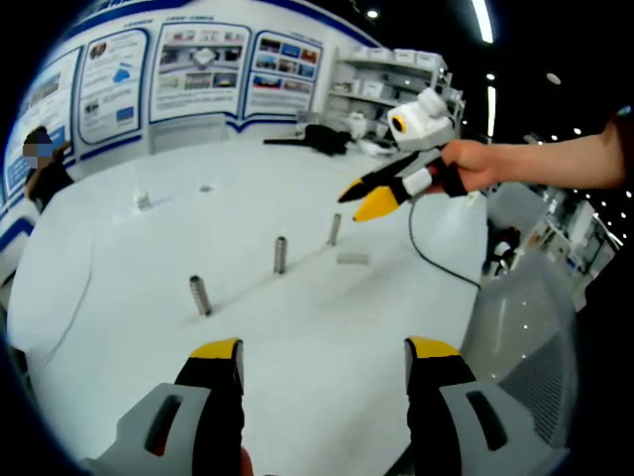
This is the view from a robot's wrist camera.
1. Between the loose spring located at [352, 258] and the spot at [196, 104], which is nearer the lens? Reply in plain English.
Comparing the spot at [196, 104] and the loose spring located at [352, 258], the smaller distance from the camera belongs to the loose spring located at [352, 258].
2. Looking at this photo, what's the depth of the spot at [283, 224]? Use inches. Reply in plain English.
The distance between the lens and the spot at [283, 224] is 15.3 inches.
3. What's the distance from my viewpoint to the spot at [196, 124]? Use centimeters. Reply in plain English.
Measured from the camera, the spot at [196, 124] is 76.5 centimeters away.
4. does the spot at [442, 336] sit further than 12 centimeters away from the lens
Yep.
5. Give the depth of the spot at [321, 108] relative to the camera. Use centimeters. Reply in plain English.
The spot at [321, 108] lies at roughly 248.6 centimeters from the camera.
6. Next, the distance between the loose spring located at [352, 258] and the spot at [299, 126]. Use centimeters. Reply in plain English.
The segment joining the loose spring located at [352, 258] and the spot at [299, 126] has a length of 105.9 centimeters.
